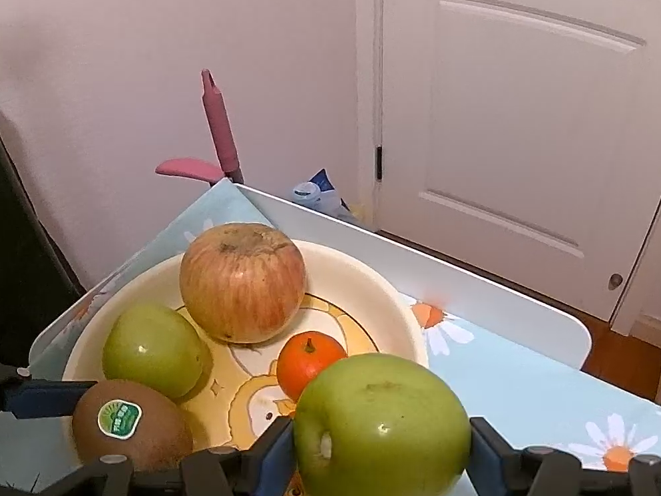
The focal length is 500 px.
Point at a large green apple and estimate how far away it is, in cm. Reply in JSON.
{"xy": [379, 430], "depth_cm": 11.5}
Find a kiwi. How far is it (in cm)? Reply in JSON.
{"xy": [128, 418], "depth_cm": 19.5}
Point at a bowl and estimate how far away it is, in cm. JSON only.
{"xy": [349, 304], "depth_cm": 30.6}
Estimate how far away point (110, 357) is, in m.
0.232
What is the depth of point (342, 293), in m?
0.307
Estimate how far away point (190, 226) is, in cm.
32.1
